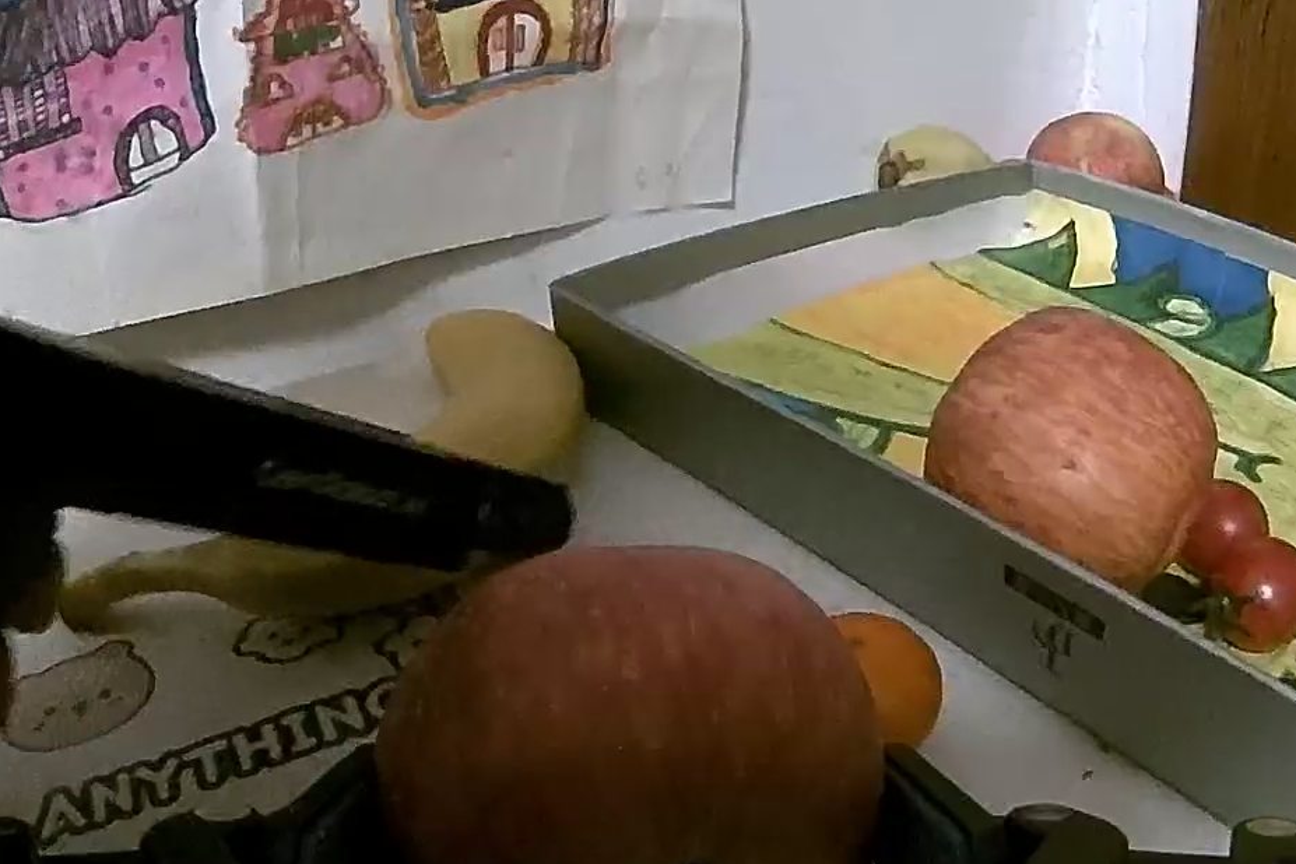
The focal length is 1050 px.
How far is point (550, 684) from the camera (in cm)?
10.8
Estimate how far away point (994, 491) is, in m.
0.192
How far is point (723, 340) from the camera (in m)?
0.347
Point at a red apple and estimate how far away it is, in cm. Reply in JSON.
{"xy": [632, 782], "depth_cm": 10.5}
